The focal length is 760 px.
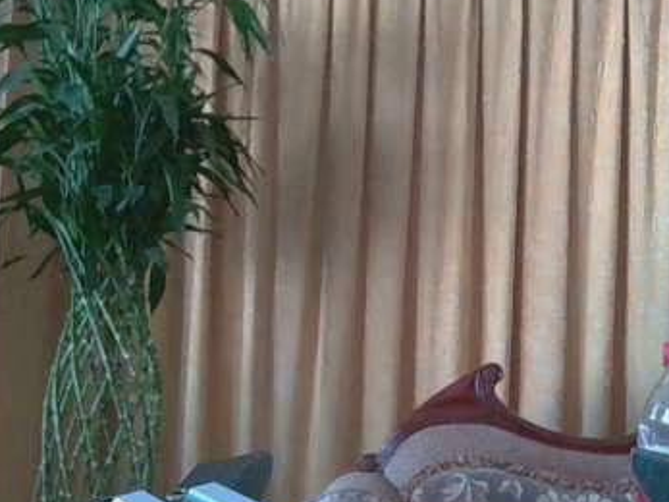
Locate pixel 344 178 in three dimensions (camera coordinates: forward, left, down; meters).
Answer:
(2.644, -0.037, -0.247)

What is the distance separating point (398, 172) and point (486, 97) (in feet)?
1.295

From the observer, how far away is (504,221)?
2.509 m

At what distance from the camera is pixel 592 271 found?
2.431m

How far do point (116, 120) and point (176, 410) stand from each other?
1.099 metres

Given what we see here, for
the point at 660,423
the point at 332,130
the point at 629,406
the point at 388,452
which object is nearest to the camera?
the point at 660,423

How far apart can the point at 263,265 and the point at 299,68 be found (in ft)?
2.282

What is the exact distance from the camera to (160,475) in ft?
8.646

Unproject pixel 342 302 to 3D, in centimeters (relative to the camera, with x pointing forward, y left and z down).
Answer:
(261.7, -2.9, 17.6)

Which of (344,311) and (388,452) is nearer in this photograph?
(388,452)

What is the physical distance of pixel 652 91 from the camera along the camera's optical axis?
2451 mm

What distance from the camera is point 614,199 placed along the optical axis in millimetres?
2440

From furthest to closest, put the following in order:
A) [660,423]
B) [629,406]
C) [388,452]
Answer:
[629,406], [388,452], [660,423]

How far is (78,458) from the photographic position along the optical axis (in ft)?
6.841

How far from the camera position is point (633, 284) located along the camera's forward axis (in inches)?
95.35

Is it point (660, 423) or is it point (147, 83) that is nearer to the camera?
point (660, 423)

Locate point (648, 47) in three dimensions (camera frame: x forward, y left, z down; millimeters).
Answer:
(2465, -1045, -680)

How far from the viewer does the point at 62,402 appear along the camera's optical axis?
1.984 m

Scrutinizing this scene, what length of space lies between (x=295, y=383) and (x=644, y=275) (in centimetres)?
122.8

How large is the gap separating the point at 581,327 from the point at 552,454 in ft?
2.242

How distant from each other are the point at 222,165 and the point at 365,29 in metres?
0.735

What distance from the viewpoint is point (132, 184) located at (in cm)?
197.1

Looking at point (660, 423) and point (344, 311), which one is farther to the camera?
point (344, 311)
